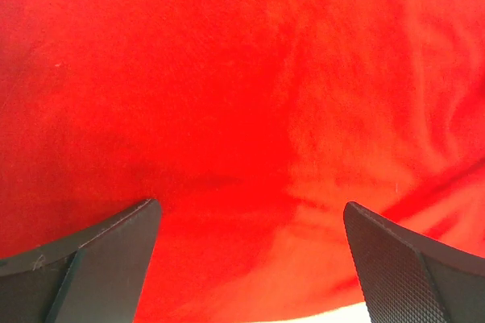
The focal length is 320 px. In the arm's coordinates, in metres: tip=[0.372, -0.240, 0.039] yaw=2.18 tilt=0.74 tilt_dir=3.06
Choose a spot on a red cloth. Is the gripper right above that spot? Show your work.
Red cloth: pixel (254, 101)
Where the gripper would land: (230, 194)
Error right in the picture ≈ 0.015 m
Error up in the picture ≈ 0.046 m
Picture right, in the arm's axes = (cos(yaw), sin(yaw)) = (cos(2.18), sin(2.18)) = (-0.572, 0.820)
Picture up, in the arm's axes = (-sin(yaw), cos(yaw)) = (-0.820, -0.572)
Move = error right × picture right + error up × picture up = 0.015 × (-0.572, 0.820) + 0.046 × (-0.820, -0.572) = (-0.046, -0.014) m
New position = tip + move = (0.372, -0.240) + (-0.046, -0.014) = (0.326, -0.254) m
Distance to move = √((-0.046)² + (-0.014)²) = 0.048 m
Lined up (within 0.02 m)? 0.048 ≥ 0.02, so no
